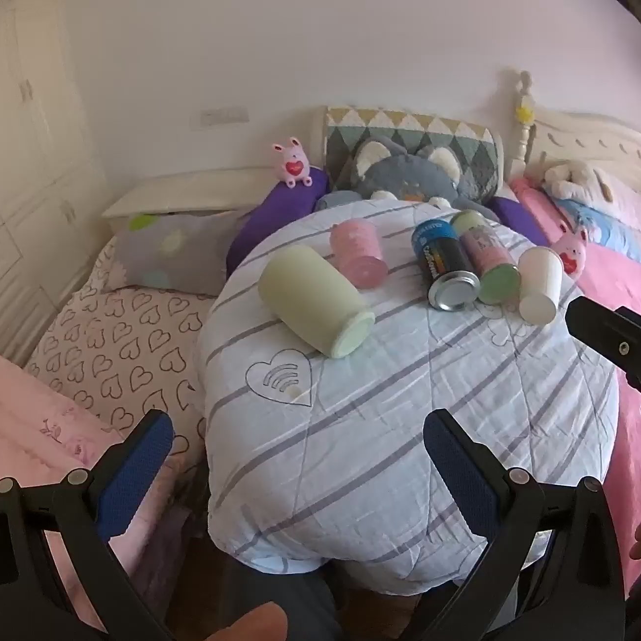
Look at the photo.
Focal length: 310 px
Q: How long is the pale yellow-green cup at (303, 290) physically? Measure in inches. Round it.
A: Roughly 5 inches
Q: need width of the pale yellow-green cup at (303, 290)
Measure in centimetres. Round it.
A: Roughly 7 centimetres
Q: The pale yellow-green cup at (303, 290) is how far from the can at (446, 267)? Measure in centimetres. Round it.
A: Roughly 16 centimetres
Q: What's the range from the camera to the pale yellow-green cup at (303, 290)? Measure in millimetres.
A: Roughly 276 millimetres
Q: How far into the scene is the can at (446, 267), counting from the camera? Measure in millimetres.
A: Roughly 298 millimetres
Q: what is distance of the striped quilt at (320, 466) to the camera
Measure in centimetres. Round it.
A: Roughly 23 centimetres
